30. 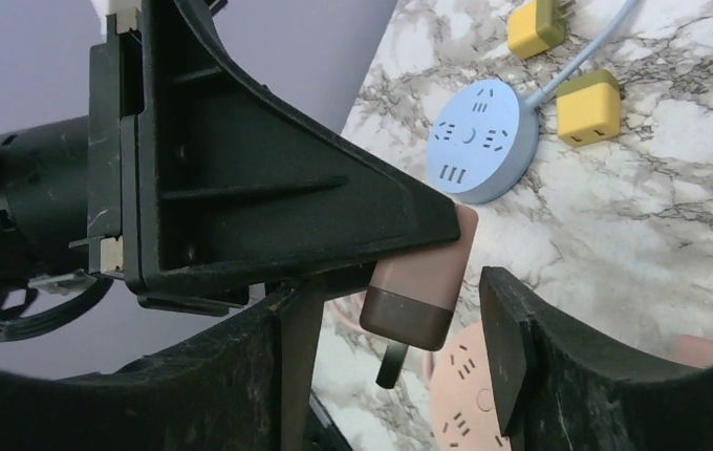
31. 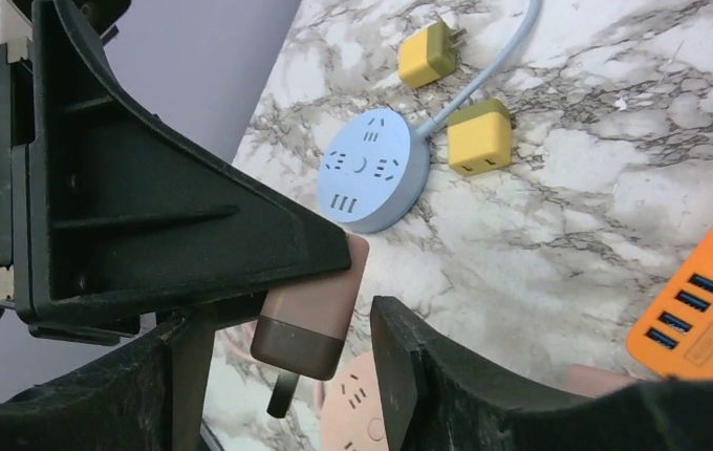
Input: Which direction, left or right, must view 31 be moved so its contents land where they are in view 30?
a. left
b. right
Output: b
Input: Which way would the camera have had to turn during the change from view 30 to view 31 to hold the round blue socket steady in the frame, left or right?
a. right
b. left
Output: b
